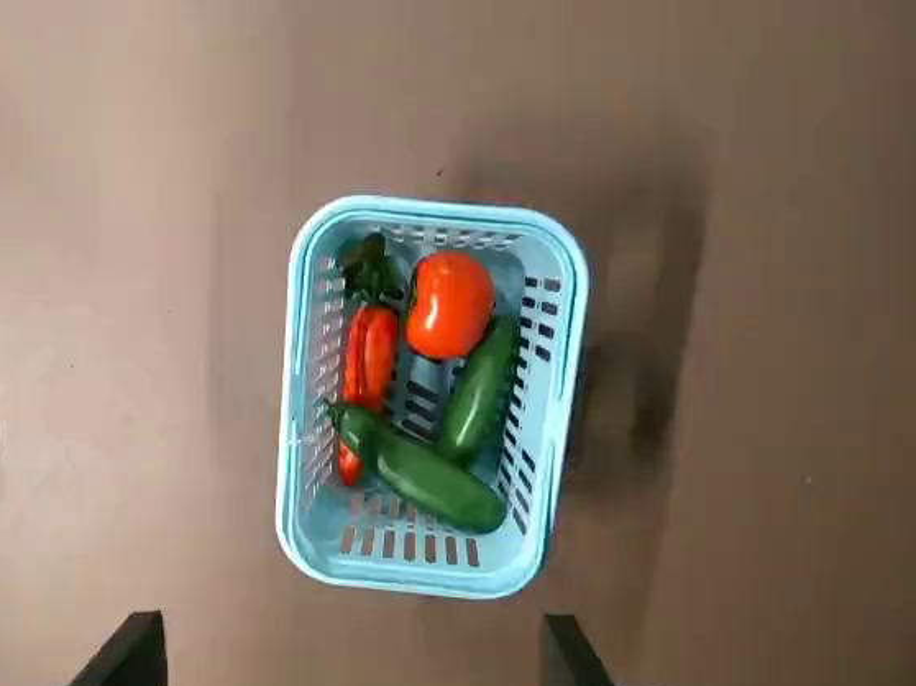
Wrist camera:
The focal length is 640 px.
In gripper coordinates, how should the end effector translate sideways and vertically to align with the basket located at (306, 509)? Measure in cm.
left by 6.0 centimetres and down by 7.3 centimetres

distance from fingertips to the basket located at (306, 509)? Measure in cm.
34.7 centimetres

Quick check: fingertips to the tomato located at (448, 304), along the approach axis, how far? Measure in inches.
13.8 inches

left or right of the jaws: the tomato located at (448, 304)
right

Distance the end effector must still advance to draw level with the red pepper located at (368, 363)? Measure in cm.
39.8 centimetres

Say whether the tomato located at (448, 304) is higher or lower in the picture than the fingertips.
higher

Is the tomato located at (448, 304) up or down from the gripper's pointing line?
up

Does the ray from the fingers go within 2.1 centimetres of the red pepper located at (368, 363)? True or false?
false

